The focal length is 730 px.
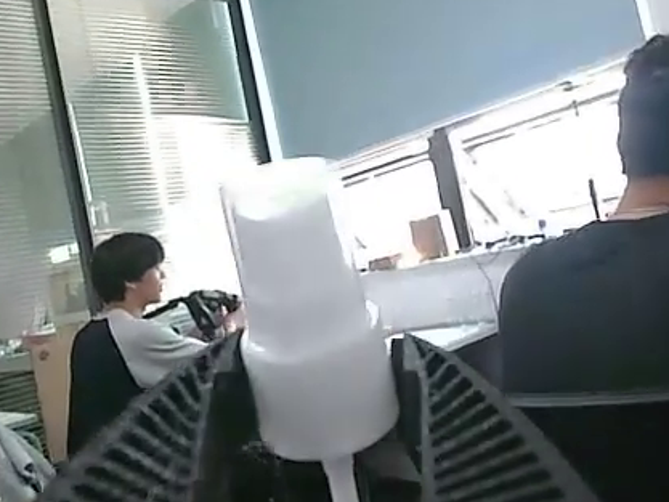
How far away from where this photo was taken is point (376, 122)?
315.4 cm

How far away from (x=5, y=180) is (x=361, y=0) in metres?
1.683

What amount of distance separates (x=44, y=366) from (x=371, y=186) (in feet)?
5.015

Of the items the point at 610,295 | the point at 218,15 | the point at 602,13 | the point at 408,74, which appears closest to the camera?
the point at 610,295

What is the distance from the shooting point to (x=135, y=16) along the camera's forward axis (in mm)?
3512

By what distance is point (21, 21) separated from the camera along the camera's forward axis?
3.182m

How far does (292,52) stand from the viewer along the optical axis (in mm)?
3474

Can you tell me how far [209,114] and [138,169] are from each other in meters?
0.484

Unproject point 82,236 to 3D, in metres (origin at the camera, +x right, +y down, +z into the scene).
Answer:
(-1.096, -0.064, 3.184)

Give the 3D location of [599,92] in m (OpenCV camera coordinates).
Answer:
(0.918, -0.551, 2.505)

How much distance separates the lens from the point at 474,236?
297.7cm

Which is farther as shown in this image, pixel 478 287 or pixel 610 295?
pixel 478 287

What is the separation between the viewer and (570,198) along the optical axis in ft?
8.679

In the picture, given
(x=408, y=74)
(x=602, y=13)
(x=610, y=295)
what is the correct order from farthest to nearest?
1. (x=408, y=74)
2. (x=602, y=13)
3. (x=610, y=295)

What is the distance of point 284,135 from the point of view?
3.592 meters

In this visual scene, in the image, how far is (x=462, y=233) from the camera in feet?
9.838

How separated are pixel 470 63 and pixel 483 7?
0.683 feet

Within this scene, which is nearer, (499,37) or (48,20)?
(499,37)

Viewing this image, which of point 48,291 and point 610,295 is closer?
point 610,295

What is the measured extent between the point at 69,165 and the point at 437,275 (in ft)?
5.477

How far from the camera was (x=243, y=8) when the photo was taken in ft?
12.246

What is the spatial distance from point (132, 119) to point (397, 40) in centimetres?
130.5

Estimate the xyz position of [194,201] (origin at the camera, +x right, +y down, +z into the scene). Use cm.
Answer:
(-67.7, -24.2, 352.7)
